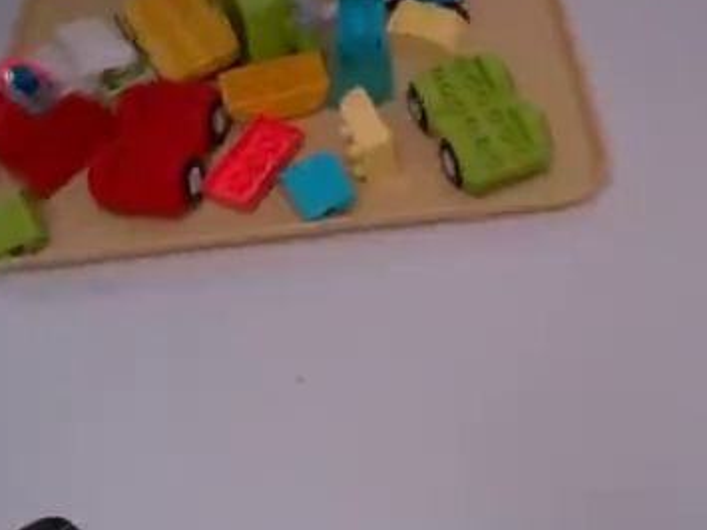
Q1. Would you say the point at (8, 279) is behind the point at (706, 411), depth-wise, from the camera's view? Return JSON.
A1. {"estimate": true}

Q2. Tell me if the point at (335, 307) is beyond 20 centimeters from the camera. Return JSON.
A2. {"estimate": true}

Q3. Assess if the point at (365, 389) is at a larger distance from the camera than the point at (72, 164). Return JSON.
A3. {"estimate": false}

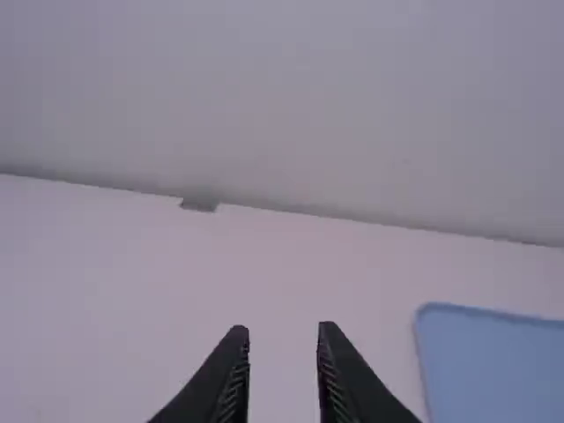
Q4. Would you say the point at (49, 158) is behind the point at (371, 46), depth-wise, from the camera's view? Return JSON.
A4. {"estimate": true}

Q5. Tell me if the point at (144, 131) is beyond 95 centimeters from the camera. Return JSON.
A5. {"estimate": false}

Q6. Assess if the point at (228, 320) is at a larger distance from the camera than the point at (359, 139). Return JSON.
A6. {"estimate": false}

